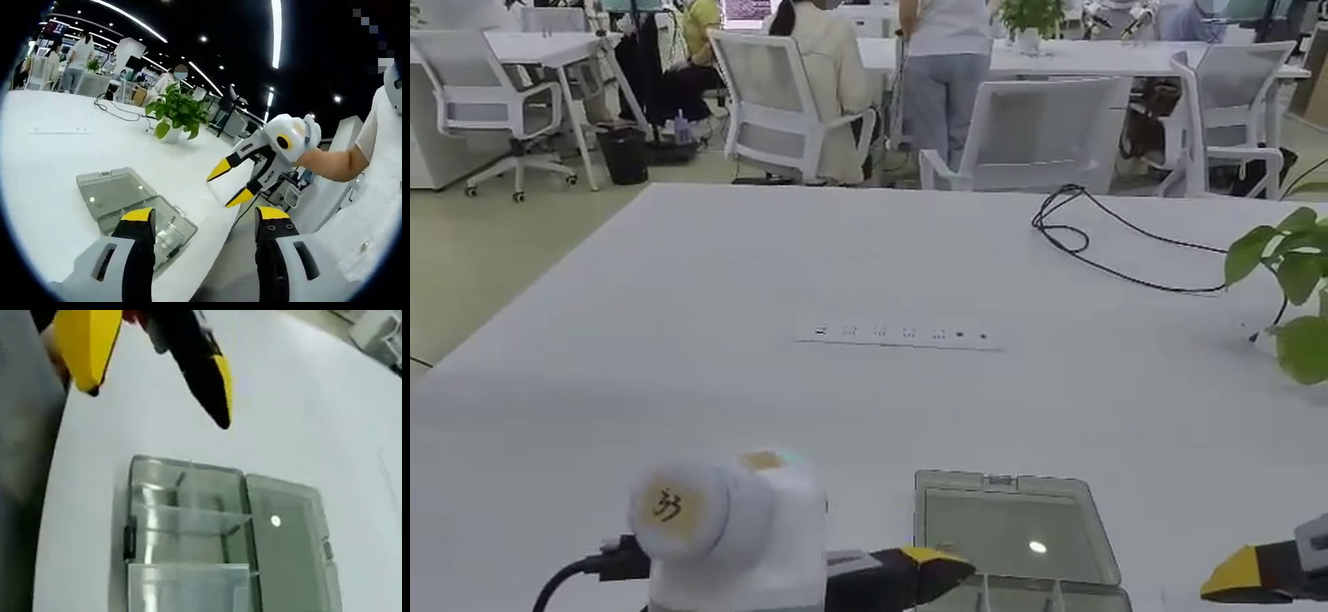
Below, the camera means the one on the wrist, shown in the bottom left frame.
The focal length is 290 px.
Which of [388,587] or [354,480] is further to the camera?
[354,480]

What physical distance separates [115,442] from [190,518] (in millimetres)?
130

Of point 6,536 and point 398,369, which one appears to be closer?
point 6,536

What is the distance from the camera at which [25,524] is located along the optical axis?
0.250 metres

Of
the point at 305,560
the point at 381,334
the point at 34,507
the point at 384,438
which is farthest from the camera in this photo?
the point at 381,334

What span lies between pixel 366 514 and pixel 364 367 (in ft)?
2.020

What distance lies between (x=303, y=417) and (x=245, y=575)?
334 millimetres

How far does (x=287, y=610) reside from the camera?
10.11 inches

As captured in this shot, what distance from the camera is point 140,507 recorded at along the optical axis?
0.237 metres

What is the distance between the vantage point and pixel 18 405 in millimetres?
256

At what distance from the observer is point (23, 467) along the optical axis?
26.4 centimetres

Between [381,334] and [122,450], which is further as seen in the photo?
[381,334]

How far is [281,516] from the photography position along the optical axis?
0.319m

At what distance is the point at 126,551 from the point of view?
22.3 centimetres

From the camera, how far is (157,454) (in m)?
0.336

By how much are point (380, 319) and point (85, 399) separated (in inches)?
156.18

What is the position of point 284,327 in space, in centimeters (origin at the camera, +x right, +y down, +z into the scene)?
(22.6, -36.4, 71.2)

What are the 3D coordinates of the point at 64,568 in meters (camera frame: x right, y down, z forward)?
(-0.123, 0.095, 0.230)

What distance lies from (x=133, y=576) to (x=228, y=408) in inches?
5.68

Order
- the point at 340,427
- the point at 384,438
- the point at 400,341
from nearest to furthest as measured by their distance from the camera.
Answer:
the point at 340,427
the point at 384,438
the point at 400,341

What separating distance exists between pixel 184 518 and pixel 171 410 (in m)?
0.170

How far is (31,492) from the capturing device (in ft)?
0.885

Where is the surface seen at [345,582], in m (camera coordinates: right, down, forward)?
(0.195, 0.156, 0.332)
